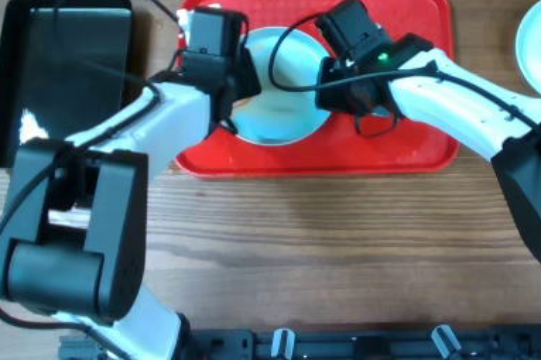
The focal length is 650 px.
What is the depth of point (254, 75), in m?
0.851
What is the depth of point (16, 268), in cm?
45.7
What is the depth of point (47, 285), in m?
0.456
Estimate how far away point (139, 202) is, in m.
0.473
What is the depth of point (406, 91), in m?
0.625
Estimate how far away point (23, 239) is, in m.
0.466
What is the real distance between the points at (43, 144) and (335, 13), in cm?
34.4
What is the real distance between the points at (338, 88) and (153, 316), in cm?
35.4
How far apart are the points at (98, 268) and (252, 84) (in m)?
0.428
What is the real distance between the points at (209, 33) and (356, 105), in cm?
20.8
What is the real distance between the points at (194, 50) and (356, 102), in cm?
20.8
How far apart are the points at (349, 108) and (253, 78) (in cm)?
13.5
